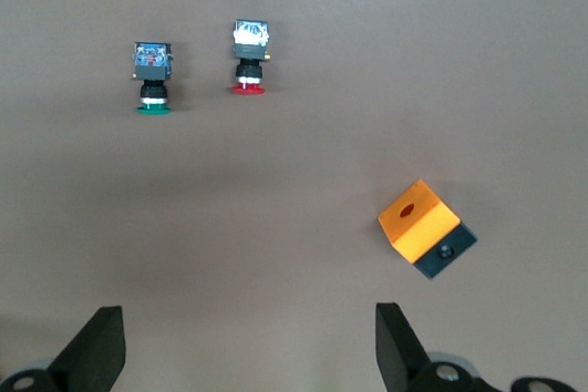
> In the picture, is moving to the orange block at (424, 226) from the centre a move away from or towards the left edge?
away from
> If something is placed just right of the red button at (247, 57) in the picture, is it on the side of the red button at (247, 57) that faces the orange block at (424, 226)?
yes
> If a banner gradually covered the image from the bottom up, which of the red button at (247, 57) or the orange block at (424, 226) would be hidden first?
the orange block
